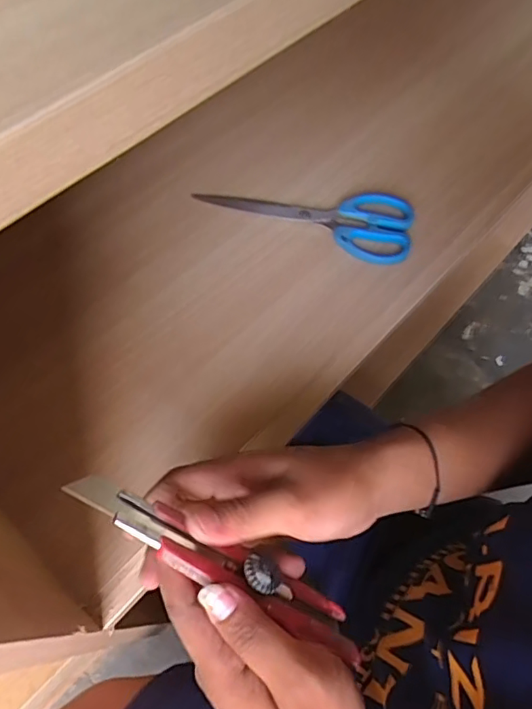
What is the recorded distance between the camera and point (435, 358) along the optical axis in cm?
96.0

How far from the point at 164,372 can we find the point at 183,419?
4.3cm

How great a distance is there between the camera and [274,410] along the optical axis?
0.404m

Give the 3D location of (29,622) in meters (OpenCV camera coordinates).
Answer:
(-0.110, 0.125, 0.238)

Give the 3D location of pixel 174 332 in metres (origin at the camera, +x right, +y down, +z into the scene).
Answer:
(-0.076, -0.018, 0.425)

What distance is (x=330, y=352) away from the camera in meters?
0.428

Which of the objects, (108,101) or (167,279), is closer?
(108,101)

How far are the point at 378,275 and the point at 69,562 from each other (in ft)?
1.106

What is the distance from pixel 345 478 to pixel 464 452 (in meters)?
0.096

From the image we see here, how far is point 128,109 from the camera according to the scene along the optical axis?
17.5 cm

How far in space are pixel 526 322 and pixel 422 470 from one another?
0.853 metres

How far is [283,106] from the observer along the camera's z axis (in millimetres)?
574

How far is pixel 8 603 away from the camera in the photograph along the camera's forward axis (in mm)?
238

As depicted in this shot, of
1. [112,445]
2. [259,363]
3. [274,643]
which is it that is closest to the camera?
[274,643]

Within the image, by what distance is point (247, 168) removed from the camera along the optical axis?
63.0 centimetres

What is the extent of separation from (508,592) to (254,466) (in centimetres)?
14.7

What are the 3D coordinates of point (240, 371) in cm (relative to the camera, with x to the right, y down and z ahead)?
(-2.1, 1.4, 41.6)

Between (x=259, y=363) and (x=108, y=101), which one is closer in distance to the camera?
(x=108, y=101)

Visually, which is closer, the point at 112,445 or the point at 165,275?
the point at 112,445

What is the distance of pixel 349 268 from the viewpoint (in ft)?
1.528

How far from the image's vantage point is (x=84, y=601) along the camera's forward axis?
33.7cm

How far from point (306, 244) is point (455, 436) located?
0.741ft

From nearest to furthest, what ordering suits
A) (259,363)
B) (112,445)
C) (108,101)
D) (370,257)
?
1. (108,101)
2. (112,445)
3. (259,363)
4. (370,257)
